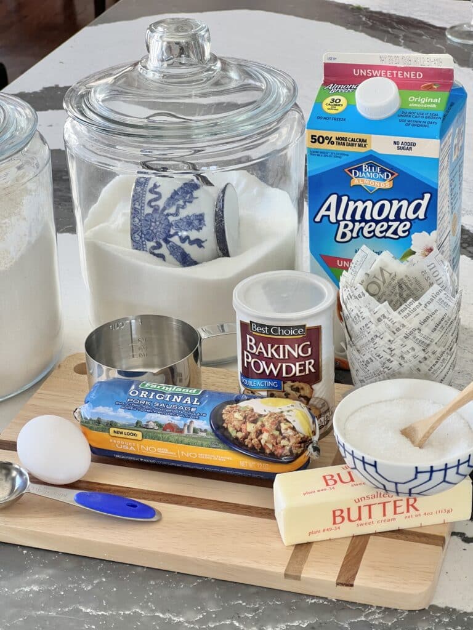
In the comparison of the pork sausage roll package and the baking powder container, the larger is the pork sausage roll package.
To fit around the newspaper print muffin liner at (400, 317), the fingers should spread 9 centimeters.
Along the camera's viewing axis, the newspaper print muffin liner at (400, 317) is 90 centimeters out.
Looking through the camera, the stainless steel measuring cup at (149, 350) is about 100 centimeters away.
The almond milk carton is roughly 11 centimeters across.
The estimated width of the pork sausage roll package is 5 centimeters.
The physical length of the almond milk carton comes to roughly 22 centimeters.
